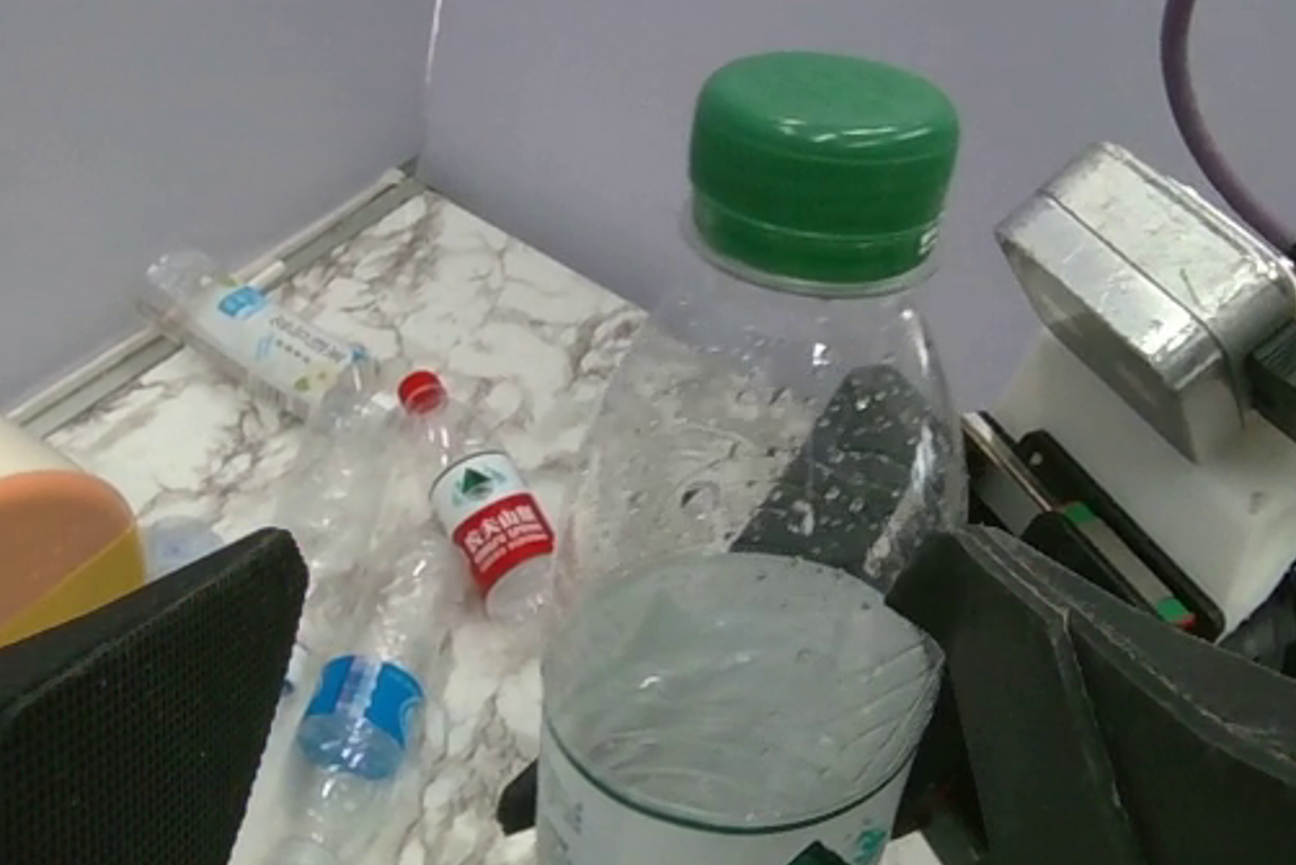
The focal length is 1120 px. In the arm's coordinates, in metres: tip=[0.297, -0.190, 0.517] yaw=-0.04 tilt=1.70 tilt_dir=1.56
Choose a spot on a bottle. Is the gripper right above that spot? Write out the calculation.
Bottle: pixel (739, 682)
Spot straight below the gripper: (543, 757)
Gap right in the image ≈ 0.022 m
Gap up in the image ≈ -0.006 m, ignoring height (the point only appears above the landing spot because of the viewpoint)
Image right, in the arm's axes = (cos(yaw), sin(yaw)) = (cos(-0.04), sin(-0.04)) = (0.999, -0.040)
Image up, in the arm's axes = (-sin(yaw), cos(yaw)) = (0.040, 0.999)
Move = gap right × image right + gap up × image up = 0.022 × (0.999, -0.040) + (-0.006) × (0.040, 0.999) = (0.022, -0.007) m
Target = tip + move = (0.297, -0.190) + (0.022, -0.007) = (0.319, -0.197) m
Length of the move = √(0.022² + (-0.007)²) = 0.023 m
Lined up (within 0.02 m)? 0.023 ≥ 0.02, so no
